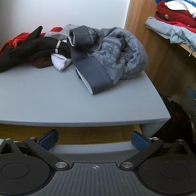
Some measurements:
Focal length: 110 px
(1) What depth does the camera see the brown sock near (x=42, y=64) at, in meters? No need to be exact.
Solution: 0.22
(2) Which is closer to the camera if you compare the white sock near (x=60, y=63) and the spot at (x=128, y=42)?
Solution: spot at (x=128, y=42)
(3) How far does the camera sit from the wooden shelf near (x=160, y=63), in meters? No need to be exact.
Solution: 0.50
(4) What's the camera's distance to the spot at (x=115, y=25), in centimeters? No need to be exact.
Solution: 36
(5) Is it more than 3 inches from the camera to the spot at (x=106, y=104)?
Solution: Yes
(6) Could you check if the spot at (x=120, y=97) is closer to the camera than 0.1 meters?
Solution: No
